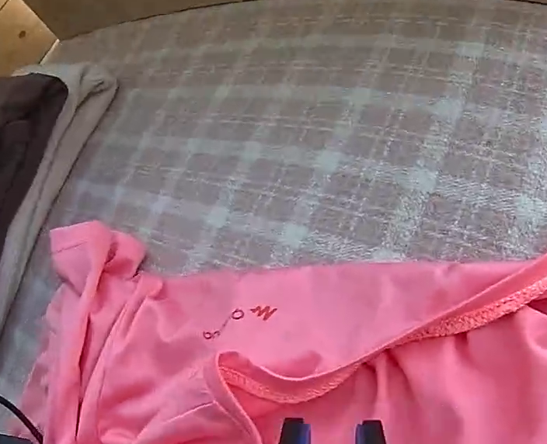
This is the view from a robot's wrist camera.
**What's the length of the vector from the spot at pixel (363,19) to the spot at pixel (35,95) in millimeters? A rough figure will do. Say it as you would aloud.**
Two hundred sixteen millimetres

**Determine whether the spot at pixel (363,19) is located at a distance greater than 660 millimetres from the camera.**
No

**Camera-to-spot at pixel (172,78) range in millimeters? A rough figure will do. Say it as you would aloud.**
Three hundred fifty-seven millimetres

